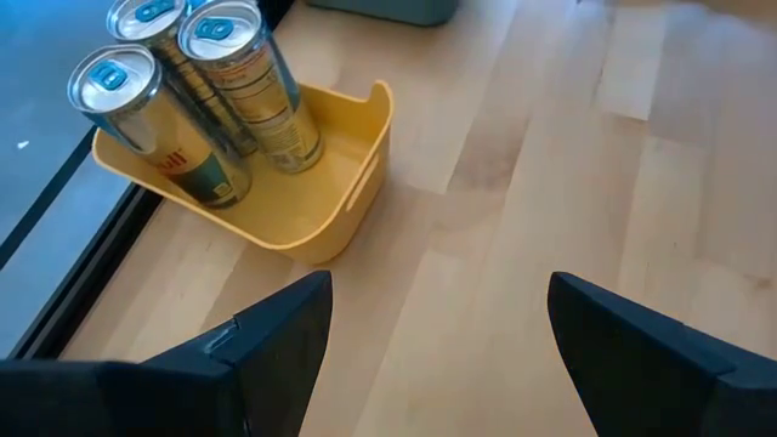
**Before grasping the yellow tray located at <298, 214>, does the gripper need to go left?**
Yes.

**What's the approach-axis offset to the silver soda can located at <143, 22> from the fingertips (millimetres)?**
Approximately 179 mm.

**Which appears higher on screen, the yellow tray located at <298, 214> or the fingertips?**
The yellow tray located at <298, 214>.

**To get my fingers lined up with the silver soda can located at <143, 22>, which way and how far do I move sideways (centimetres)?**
16.9 cm left.

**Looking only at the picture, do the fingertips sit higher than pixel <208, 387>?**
Yes.

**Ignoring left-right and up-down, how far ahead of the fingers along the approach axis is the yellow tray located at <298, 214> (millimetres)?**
Approximately 218 mm.

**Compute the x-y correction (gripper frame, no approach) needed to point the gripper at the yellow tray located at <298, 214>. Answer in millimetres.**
90 mm left / 52 mm down.

